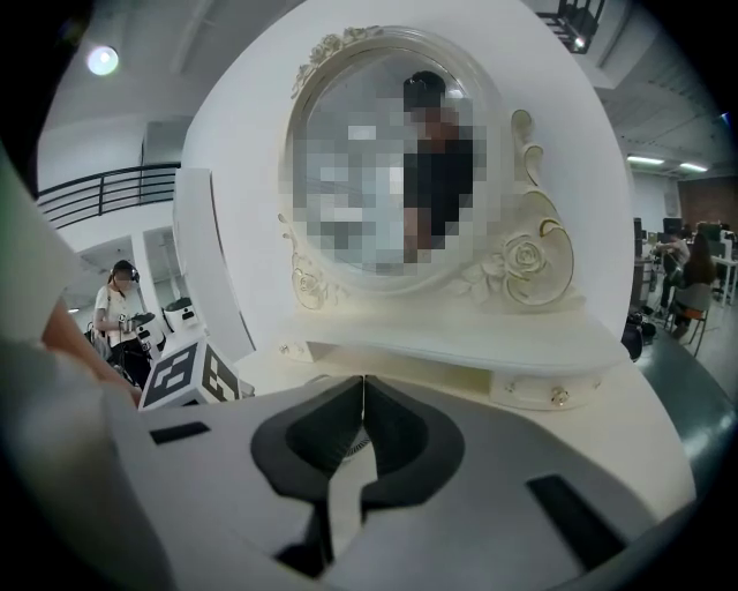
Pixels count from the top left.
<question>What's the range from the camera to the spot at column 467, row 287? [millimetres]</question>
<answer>About 280 mm.</answer>
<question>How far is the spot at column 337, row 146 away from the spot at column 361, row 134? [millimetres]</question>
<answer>About 72 mm.</answer>
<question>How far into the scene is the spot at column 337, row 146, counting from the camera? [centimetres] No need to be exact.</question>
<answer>About 35 cm.</answer>
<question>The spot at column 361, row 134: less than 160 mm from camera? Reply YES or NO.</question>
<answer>NO.</answer>
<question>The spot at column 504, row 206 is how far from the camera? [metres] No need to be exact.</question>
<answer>About 0.21 m.</answer>
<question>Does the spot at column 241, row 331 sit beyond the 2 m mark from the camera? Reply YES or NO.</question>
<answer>NO.</answer>
